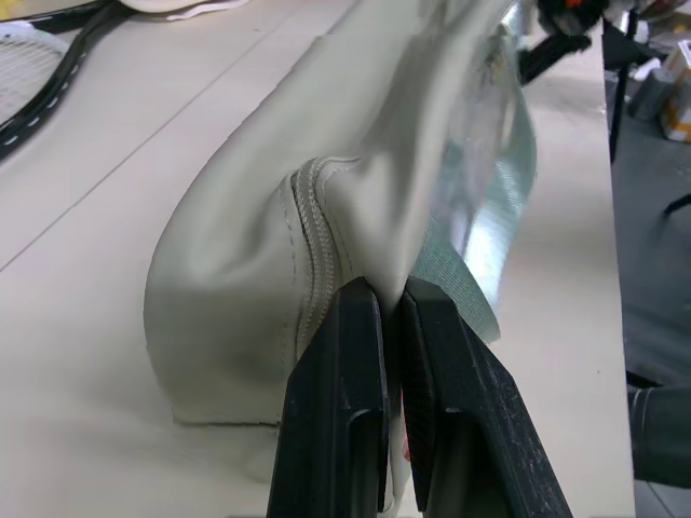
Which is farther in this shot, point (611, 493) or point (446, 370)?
point (611, 493)

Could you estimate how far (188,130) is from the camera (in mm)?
366

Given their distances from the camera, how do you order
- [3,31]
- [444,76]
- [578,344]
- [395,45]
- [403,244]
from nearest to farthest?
[403,244]
[444,76]
[395,45]
[578,344]
[3,31]

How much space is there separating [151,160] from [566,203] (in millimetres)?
327

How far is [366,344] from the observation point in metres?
0.067

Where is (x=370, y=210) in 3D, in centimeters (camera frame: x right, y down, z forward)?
(0.5, -1.1, 9.3)

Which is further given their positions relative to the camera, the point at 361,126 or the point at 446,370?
the point at 361,126

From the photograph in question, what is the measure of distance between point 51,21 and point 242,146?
0.487 meters

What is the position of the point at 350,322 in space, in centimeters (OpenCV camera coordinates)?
(0.0, 1.0, 7.1)

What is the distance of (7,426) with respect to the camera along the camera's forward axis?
201 mm

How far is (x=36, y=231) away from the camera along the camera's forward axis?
11.14 inches

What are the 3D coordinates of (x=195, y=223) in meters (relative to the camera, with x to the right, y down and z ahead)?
(-0.039, -0.010, 0.109)

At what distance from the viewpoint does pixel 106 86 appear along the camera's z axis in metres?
0.404

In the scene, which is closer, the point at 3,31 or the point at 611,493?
the point at 611,493

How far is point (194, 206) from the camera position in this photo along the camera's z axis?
0.114m

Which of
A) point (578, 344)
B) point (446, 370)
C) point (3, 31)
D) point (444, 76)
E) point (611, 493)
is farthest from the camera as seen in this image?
point (3, 31)

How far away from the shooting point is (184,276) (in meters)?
0.104

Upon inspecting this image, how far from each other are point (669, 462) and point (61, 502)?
49.5 cm

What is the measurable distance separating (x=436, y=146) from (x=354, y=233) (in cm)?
3.2

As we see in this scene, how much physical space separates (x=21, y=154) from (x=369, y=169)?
1.178ft

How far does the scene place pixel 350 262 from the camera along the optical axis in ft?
0.311

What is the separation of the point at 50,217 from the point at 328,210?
0.280m

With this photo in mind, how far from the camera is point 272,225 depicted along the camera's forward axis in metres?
0.103
